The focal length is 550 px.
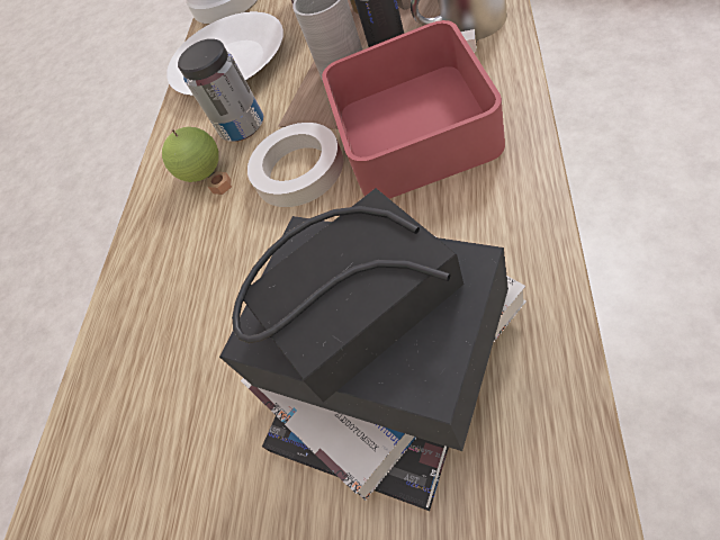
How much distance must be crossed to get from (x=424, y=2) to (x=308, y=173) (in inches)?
13.96

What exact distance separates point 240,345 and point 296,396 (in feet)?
0.209

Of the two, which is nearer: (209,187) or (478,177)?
(478,177)

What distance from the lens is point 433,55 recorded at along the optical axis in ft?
2.251

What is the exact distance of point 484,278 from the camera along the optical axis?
400mm

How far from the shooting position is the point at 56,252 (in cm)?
205.8

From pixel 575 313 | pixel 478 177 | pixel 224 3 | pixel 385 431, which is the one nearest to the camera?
pixel 385 431

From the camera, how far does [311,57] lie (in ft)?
2.628

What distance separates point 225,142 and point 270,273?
15.89 inches

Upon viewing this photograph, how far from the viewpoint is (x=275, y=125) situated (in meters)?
0.739

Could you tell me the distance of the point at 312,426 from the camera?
1.452 feet

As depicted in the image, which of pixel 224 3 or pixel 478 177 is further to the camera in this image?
pixel 224 3

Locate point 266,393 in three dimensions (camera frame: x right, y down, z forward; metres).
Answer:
(-0.080, 0.105, 0.471)

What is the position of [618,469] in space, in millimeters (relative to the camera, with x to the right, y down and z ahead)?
(191, 147, 406)

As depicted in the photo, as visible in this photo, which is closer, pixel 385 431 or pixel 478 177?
pixel 385 431

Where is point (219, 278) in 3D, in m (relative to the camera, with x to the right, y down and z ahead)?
(-0.157, 0.009, 0.617)

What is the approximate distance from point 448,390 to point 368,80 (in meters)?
0.462

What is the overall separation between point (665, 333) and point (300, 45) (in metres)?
1.046

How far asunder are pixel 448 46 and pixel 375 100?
0.110 metres

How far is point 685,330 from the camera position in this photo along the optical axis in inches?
50.34

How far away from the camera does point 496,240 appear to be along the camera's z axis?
1.783 feet

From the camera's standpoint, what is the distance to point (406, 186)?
60.1cm

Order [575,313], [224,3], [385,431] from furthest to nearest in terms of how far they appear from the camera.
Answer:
1. [224,3]
2. [575,313]
3. [385,431]
